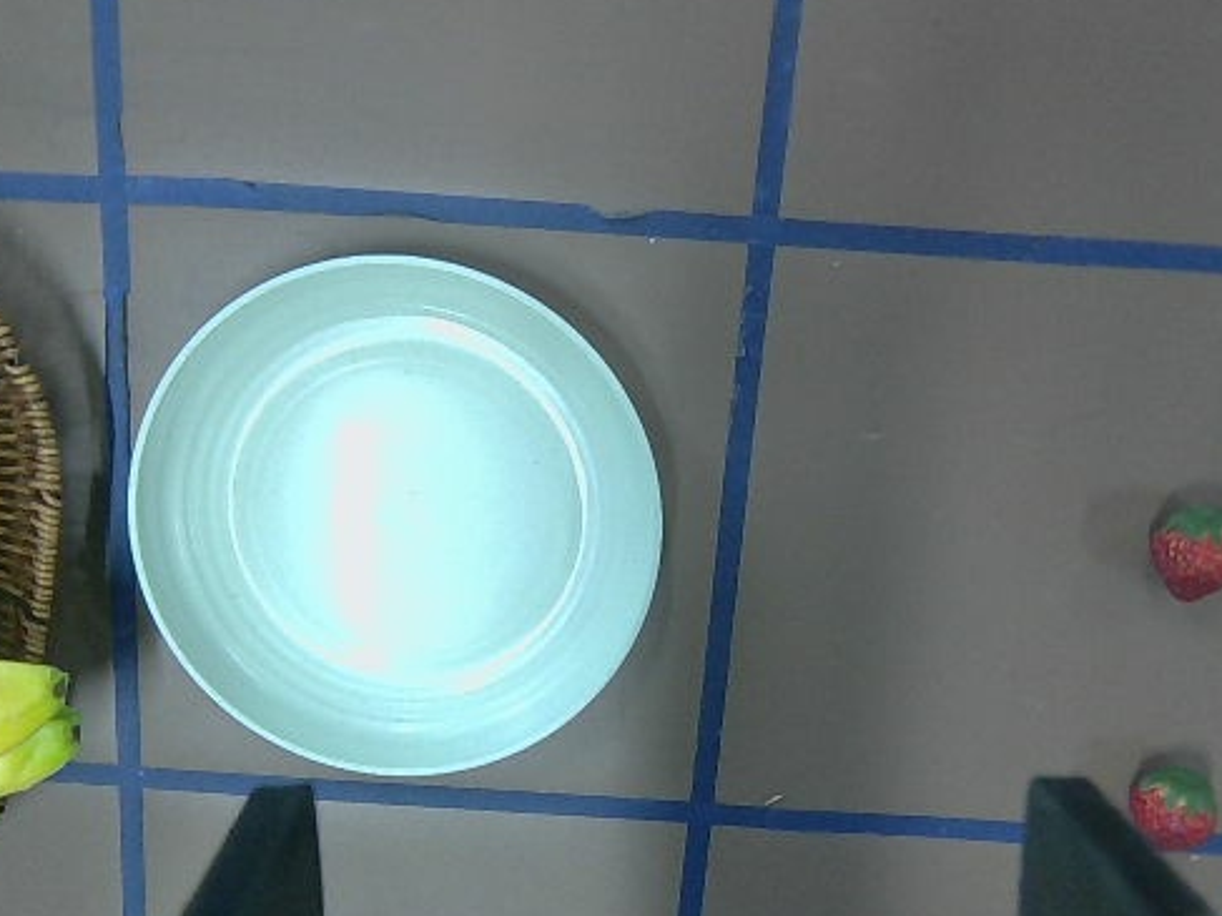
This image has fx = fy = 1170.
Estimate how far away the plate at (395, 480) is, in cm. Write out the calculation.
Real size: about 19.7 cm
Edge pixels: (205, 326), (583, 704)
Apparent size = sqrt((583 - 205)^2 + (704 - 326)^2) = 535 px
Distance from the camera = focal length * real size / apparent size = 1170 * 19.7 / 535 = 43.1 cm
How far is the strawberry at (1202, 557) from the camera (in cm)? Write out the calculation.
Real size: about 3.1 cm
Edge pixels: (1179, 511), (1217, 587)
Apparent size = sqrt((1217 - 1179)^2 + (587 - 511)^2) = 85 px
Distance from the camera = focal length * real size / apparent size = 1170 * 3.1 / 85 = 42.7 cm
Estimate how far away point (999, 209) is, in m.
0.43
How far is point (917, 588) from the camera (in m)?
0.46
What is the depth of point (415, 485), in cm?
44.8
